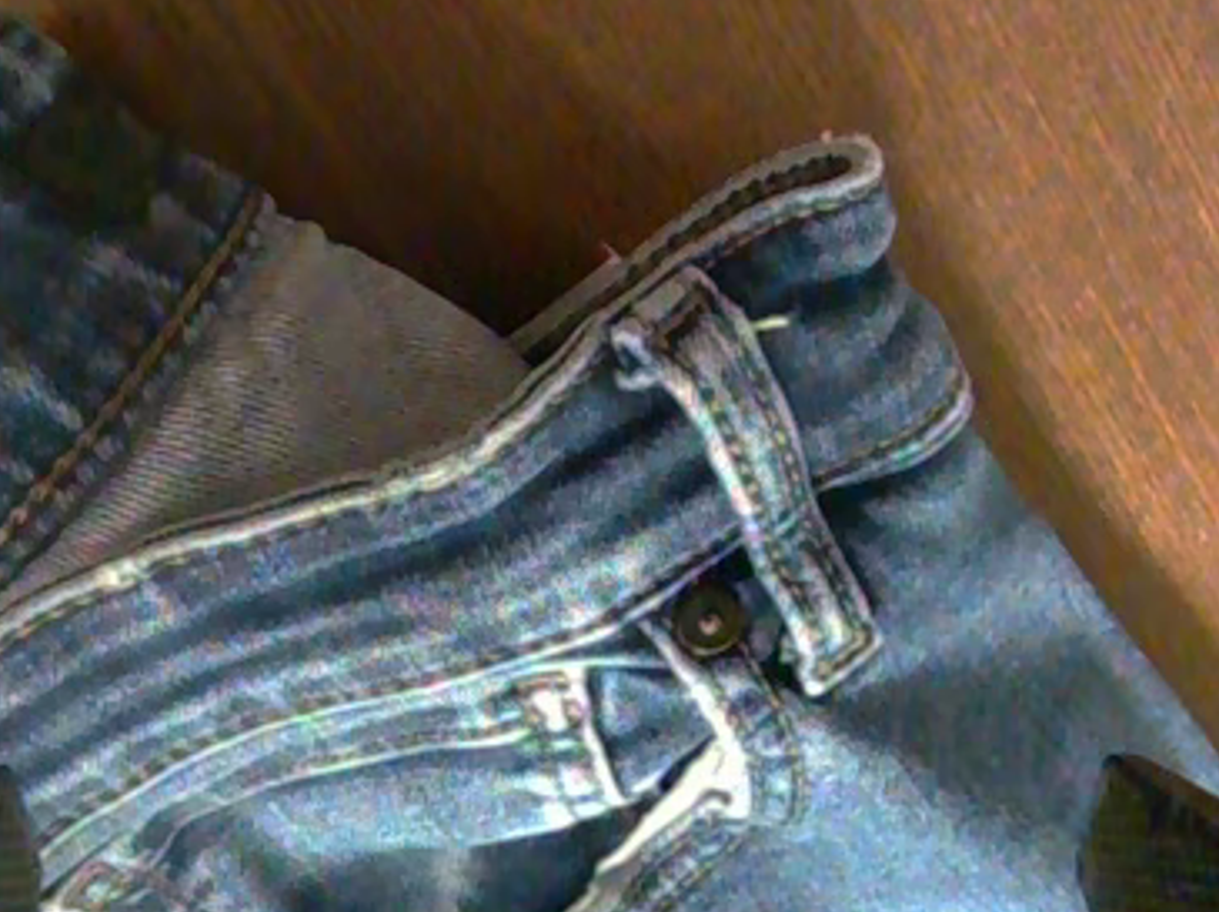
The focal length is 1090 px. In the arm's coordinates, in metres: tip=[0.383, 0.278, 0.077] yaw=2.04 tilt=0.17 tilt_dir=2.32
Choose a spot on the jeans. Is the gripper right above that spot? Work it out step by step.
Jeans: pixel (552, 686)
Spot straight below the gripper: (511, 605)
Error right in the picture ~ 0.006 m
Error up in the picture ~ -0.017 m
Picture right, in the arm's axes = (cos(yaw), sin(yaw)) = (cos(2.04), sin(2.04)) = (-0.452, 0.892)
Picture up, in the arm's axes = (-sin(yaw), cos(yaw)) = (-0.892, -0.452)
Move = error right * picture right + error up * picture up = 0.006 * (-0.452, 0.892) + (-0.017) * (-0.892, -0.452) = (0.012, 0.013) m
Goal = tip + move = (0.383, 0.278) + (0.012, 0.013) = (0.395, 0.291) m
Distance to move = sqrt(0.012**2 + 0.013**2) = 0.018 m
Lined up (within 0.02 m)? 0.018 < 0.02, so yes
